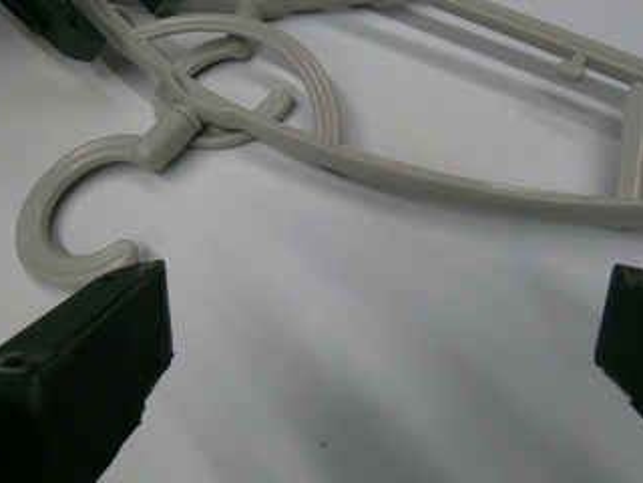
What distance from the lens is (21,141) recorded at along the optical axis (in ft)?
0.66

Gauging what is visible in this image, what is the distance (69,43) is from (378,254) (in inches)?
6.59

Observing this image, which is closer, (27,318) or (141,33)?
(27,318)

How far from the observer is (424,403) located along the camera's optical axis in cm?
12.3

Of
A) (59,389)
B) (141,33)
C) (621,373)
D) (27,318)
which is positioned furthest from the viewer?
(141,33)

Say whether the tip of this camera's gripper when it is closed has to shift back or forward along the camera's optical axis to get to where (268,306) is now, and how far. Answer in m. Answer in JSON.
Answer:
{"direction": "forward", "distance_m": 0.033}

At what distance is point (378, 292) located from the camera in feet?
0.47

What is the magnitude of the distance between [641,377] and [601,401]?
0.05m

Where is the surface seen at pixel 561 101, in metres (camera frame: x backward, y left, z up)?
(-0.174, -0.098, 0.057)

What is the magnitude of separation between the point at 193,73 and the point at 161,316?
6.24 inches

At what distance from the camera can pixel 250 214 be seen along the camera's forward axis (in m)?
0.17

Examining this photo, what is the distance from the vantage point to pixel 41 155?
0.643 ft

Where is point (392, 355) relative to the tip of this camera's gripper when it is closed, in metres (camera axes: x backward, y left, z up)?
(-0.019, -0.008, -0.028)

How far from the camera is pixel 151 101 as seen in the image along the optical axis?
20.5 centimetres

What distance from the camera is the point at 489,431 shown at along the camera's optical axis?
0.12 metres

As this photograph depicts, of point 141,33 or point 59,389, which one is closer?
point 59,389

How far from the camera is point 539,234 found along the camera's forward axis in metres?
0.14

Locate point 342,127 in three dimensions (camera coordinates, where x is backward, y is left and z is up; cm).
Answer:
(-18.1, -0.9, 4.7)

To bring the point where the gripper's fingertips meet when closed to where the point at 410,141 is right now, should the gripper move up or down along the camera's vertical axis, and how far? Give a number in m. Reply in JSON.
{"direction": "up", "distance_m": 0.046}

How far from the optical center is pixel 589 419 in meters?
0.12

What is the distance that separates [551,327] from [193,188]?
137mm

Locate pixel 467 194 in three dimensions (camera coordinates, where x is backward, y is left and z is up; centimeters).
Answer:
(-15.0, -5.1, 1.6)

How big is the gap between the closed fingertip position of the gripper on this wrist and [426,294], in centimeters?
3.6

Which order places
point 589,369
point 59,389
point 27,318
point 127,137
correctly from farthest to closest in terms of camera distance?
point 127,137 > point 27,318 > point 589,369 > point 59,389

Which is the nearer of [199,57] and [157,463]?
[157,463]

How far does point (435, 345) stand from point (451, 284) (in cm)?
2.1

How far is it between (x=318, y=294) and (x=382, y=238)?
0.03 meters
